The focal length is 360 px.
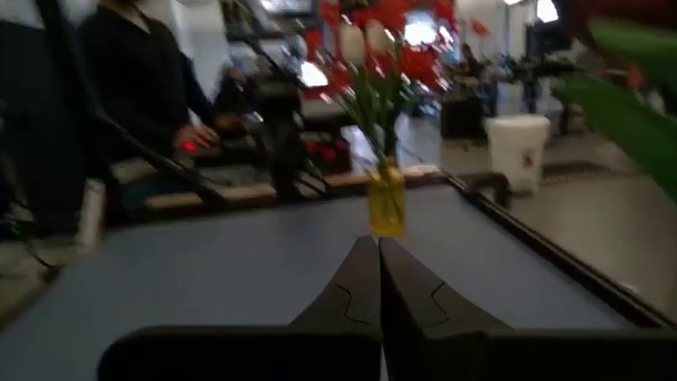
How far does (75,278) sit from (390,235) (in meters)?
0.502

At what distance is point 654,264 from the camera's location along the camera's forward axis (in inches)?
72.79

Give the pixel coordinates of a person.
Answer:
(131,67)

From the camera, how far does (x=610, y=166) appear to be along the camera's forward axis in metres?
3.355

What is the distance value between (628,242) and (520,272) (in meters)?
2.193

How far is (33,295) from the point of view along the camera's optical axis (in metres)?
0.524

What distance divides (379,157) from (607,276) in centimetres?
33.5

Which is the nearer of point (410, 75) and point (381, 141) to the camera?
point (410, 75)

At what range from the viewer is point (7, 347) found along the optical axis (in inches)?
16.47

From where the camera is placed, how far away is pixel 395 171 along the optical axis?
23.39 inches

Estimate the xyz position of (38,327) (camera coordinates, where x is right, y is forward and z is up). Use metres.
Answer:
(-0.377, 0.450, -0.172)

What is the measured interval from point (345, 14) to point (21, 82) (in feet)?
10.849

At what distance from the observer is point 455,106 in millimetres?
4895

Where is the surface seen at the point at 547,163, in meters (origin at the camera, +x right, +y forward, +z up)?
(2.146, 3.638, 0.273)

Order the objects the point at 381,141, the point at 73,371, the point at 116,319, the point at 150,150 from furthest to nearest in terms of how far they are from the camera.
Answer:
the point at 150,150
the point at 381,141
the point at 116,319
the point at 73,371

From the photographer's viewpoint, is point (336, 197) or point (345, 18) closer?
point (345, 18)

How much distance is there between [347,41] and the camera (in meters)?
0.460

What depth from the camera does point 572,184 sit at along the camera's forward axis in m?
3.044
